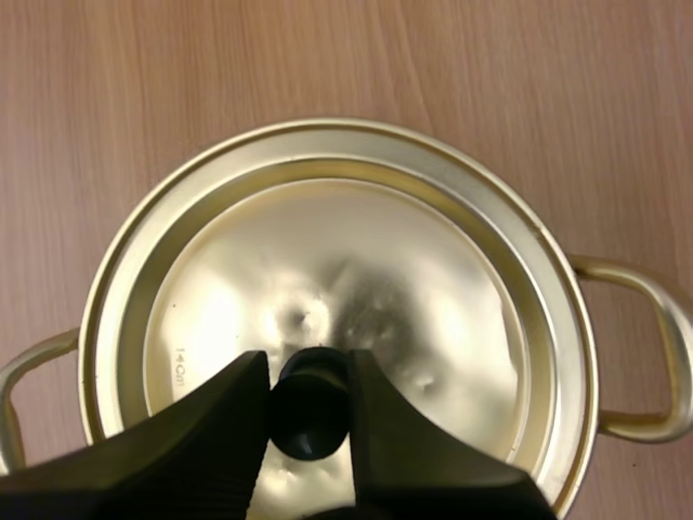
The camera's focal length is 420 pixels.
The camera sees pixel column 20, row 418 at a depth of 23.5 cm.
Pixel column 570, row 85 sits 19.7 cm from the camera.
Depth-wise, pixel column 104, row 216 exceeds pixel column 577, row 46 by 3.0 cm.
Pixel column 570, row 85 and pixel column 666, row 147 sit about 5.3 cm from each other.
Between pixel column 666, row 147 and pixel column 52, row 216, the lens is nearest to pixel column 666, row 147.
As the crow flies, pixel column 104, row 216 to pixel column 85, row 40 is 9.4 cm.
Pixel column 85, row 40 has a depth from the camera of 22.3 cm.
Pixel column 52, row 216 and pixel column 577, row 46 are 28.3 cm apart.
